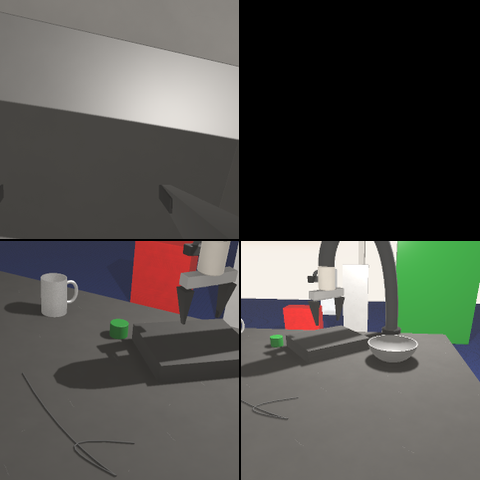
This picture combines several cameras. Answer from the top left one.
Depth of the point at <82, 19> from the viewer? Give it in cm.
22.6
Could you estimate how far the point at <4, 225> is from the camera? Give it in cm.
19.1
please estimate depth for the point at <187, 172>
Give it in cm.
21.3
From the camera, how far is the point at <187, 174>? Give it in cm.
21.3
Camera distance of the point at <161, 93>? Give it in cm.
20.1
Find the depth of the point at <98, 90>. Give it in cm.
19.1
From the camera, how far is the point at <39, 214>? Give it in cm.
19.5
